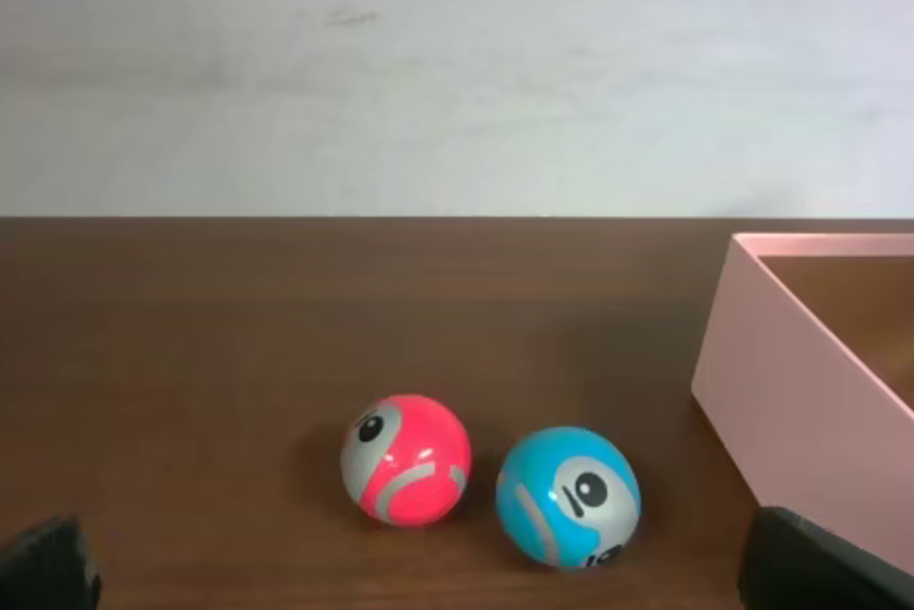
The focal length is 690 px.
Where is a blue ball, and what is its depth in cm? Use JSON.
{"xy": [570, 495], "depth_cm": 26.6}
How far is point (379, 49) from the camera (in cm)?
55.4
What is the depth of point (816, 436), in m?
0.284
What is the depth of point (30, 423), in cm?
36.8
